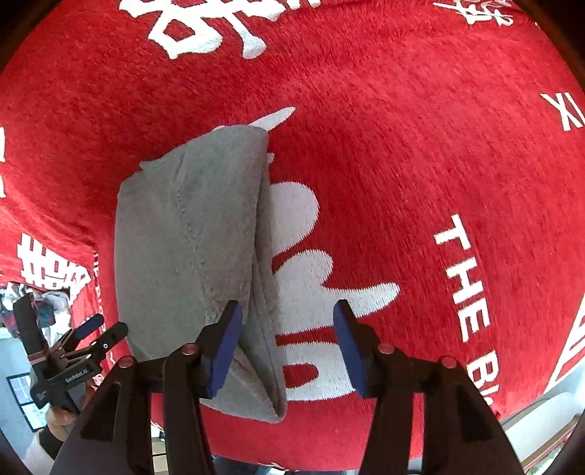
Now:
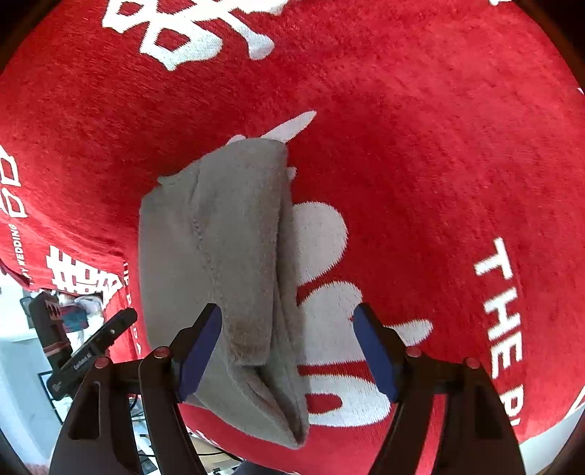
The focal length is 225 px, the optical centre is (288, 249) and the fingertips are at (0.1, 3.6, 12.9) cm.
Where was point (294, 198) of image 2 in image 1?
[271, 179]
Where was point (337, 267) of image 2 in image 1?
[309, 237]
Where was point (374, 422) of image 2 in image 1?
[352, 392]
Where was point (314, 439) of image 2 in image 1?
[293, 416]
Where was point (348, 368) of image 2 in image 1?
[322, 334]
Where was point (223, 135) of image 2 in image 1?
[208, 124]
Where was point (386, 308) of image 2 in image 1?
[355, 273]
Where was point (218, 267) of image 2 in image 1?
[200, 236]
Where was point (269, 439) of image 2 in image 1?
[247, 415]
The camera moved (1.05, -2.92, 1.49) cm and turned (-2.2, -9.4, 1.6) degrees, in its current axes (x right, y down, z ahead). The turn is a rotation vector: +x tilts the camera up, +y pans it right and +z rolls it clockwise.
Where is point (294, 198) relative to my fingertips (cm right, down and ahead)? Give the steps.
Same point in image 1: (271, 179)
Lens distortion: small
With the camera's turn undone = (271, 179) rotated by (2.2, 9.4, -1.6) degrees = (306, 169)
Disparity in y = 169 - 198 = -29 px
Pixels from centre = 169 - 249 = -80 px
Depth = (focal length · move down - pixels from centre · move ahead) / disparity = (225 · (-2.92) - (-80) · 1.49) / (-29) = (-657 - (-119.2)) / (-29) = -537.8 / (-29) = 18.5 cm
Right of the camera = (x - centre x) · depth / focal length = (294 - 288) · 18.5 / 225 = 0.5 cm
Down from the camera = (y - centre y) · depth / focal length = (198 - 249) · 18.5 / 225 = -4.2 cm
Offset = (right, down, depth) - fingertips = (0.5, -4.2, 18.5) - (0.1, 3.6, 12.9) = (0.4, -7.8, 5.6) cm
Between the fingers? no
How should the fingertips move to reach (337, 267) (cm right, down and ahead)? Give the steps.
Same point in image 1: (309, 237)
Lens distortion: small
With the camera's turn undone = (309, 237) rotated by (2.2, 9.4, -1.6) degrees = (347, 227)
Disparity in y = 227 - 267 = -40 px
Pixels from centre = 227 - 249 = -22 px
Depth = (focal length · move down - pixels from centre · move ahead) / disparity = (225 · (-2.92) - (-22) · 1.49) / (-40) = (-657 - (-32.78)) / (-40) = -624.22 / (-40) = 15.6 cm
Right of the camera = (x - centre x) · depth / focal length = (337 - 288) · 15.6 / 225 = 3.4 cm
Down from the camera = (y - centre y) · depth / focal length = (267 - 249) · 15.6 / 225 = 1.2 cm
Offset = (right, down, depth) - fingertips = (3.4, 1.2, 15.6) - (0.1, 3.6, 12.9) = (3.3, -2.4, 2.7) cm
Between the fingers? no
